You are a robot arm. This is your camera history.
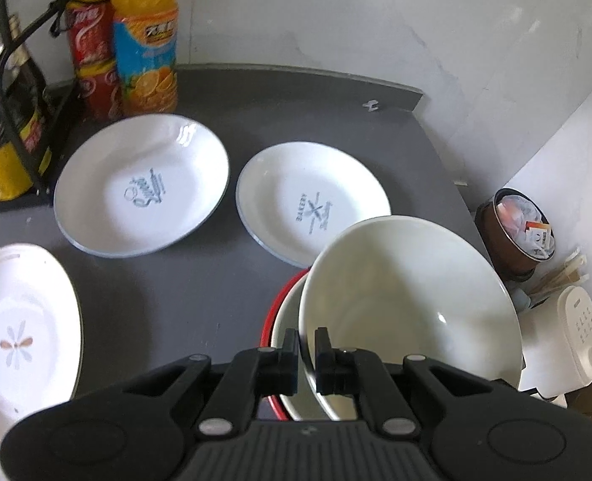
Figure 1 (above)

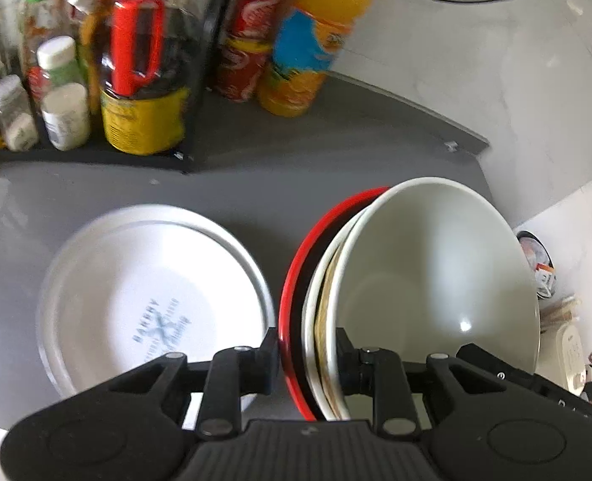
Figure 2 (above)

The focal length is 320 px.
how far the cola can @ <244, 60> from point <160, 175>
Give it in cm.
Approx. 18 centimetres
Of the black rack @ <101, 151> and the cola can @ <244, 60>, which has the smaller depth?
The black rack
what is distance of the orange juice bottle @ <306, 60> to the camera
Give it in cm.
Approx. 33 centimetres
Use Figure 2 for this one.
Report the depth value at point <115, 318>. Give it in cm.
Approx. 24 centimetres
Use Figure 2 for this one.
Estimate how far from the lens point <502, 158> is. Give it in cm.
Approx. 63 centimetres
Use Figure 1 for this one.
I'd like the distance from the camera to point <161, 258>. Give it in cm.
Approx. 29 centimetres
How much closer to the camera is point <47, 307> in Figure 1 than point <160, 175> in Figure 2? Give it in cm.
9 centimetres
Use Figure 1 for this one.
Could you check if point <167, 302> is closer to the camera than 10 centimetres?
No
